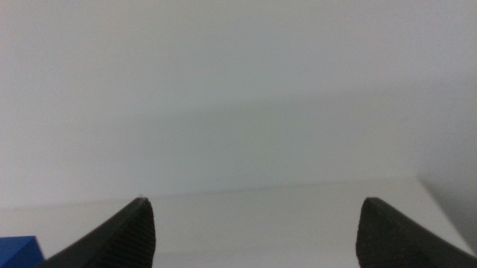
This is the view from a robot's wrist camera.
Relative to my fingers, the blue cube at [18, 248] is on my left.
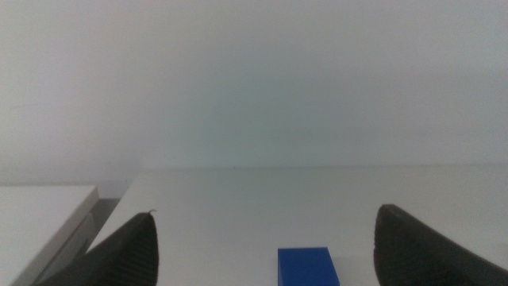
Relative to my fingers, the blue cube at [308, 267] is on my right.
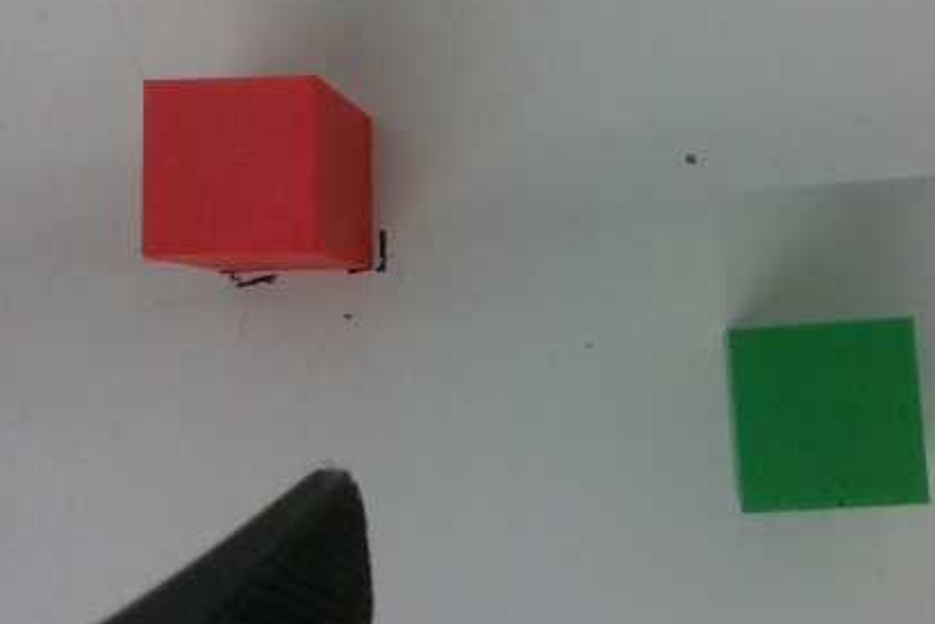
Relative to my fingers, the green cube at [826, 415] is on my right.
